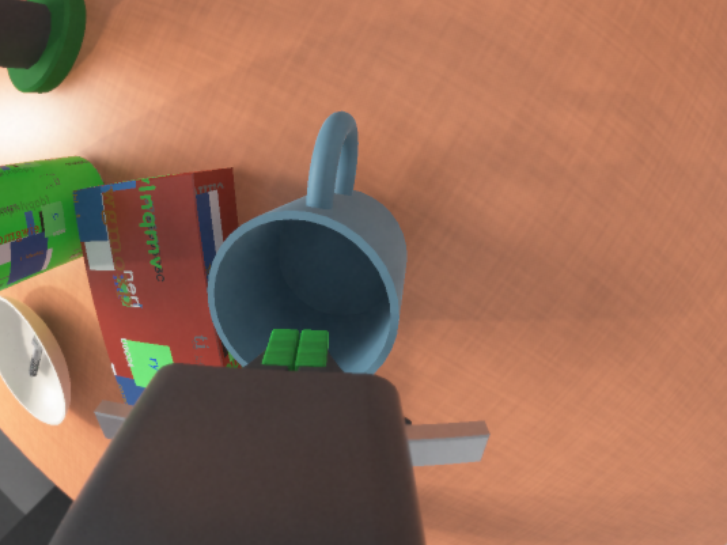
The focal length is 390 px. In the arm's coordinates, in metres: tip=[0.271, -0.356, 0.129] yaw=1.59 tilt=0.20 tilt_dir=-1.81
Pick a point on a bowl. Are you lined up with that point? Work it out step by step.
Bowl: at (16, 358)
Spot straight below the gripper: (345, 267)
Gap right in the image ≈ -0.354 m
Gap up in the image ≈ -0.131 m
Image right, in the arm's axes = (cos(yaw), sin(yaw)) = (cos(1.59), sin(1.59)) = (-0.019, 1.000)
Image up, in the arm's axes = (-sin(yaw), cos(yaw)) = (-1.000, -0.019)
Move = gap right * image right + gap up * image up = -0.354 * (-0.019, 1.000) + (-0.131) * (-1.000, -0.019) = (0.138, -0.352) m
Goal = tip + move = (0.271, -0.356) + (0.138, -0.352) = (0.409, -0.708) m
Distance to move = sqrt(0.138^2 + (-0.352)^2) = 0.378 m
Lined up (within 0.02 m)? 0.378 >= 0.02, so no
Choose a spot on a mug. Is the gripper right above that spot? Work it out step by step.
Mug: at (315, 265)
Spot straight below the gripper: (345, 267)
Gap right in the image ≈ -0.016 m
Gap up in the image ≈ -0.001 m
Image right, in the arm's axes = (cos(yaw), sin(yaw)) = (cos(1.59), sin(1.59)) = (-0.019, 1.000)
Image up, in the arm's axes = (-sin(yaw), cos(yaw)) = (-1.000, -0.019)
Move = gap right * image right + gap up * image up = -0.016 * (-0.019, 1.000) + (-0.001) * (-1.000, -0.019) = (0.001, -0.016) m
Goal = tip + move = (0.271, -0.356) + (0.001, -0.016) = (0.272, -0.372) m
Distance to move = sqrt(0.001^2 + (-0.016)^2) = 0.016 m
Lined up (within 0.02 m)? 0.016 < 0.02, so yes
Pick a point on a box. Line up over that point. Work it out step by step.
Box: at (155, 269)
Spot straight below the gripper: (345, 267)
Gap right in the image ≈ -0.094 m
Gap up in the image ≈ 0.003 m
Image right, in the arm's axes = (cos(yaw), sin(yaw)) = (cos(1.59), sin(1.59)) = (-0.019, 1.000)
Image up, in the arm's axes = (-sin(yaw), cos(yaw)) = (-1.000, -0.019)
Move = gap right * image right + gap up * image up = -0.094 * (-0.019, 1.000) + 0.003 * (-1.000, -0.019) = (-0.001, -0.094) m
Goal = tip + move = (0.271, -0.356) + (-0.001, -0.094) = (0.270, -0.450) m
Distance to move = sqrt((-0.001)^2 + (-0.094)^2) = 0.094 m
Already lined up (within 0.02 m)? 0.094 >= 0.02, so no
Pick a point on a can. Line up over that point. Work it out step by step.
Can: at (10, 222)
Spot straight below the gripper: (345, 267)
Gap right in the image ≈ -0.164 m
Gap up in the image ≈ 0.036 m
Image right, in the arm's axes = (cos(yaw), sin(yaw)) = (cos(1.59), sin(1.59)) = (-0.019, 1.000)
Image up, in the arm's axes = (-sin(yaw), cos(yaw)) = (-1.000, -0.019)
Move = gap right * image right + gap up * image up = -0.164 * (-0.019, 1.000) + 0.036 * (-1.000, -0.019) = (-0.033, -0.165) m
Goal = tip + move = (0.271, -0.356) + (-0.033, -0.165) = (0.238, -0.521) m
Distance to move = sqrt((-0.033)^2 + (-0.165)^2) = 0.168 m
Already lined up (within 0.02 m)? 0.168 >= 0.02, so no
